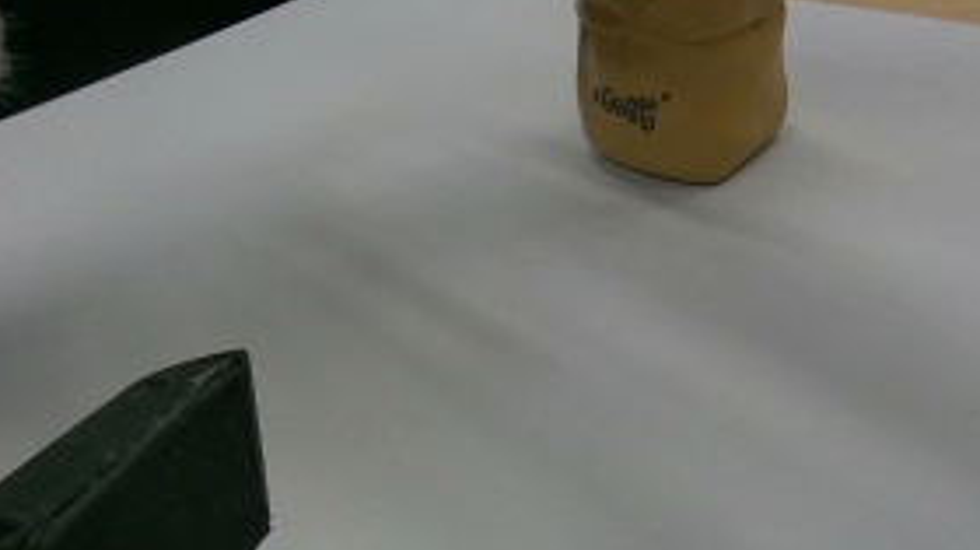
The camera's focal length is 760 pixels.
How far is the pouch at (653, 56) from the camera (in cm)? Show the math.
Actual size ~ 7.6 cm
Edge pixels: (579, 56), (782, 56)
Apparent size = 782 - 579 = 203 px
Distance from the camera = focal length * actual size / apparent size = 760 * 7.6 / 203 = 28.5 cm
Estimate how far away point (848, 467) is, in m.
0.191
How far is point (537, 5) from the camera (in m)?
0.494
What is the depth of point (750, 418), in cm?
20.8
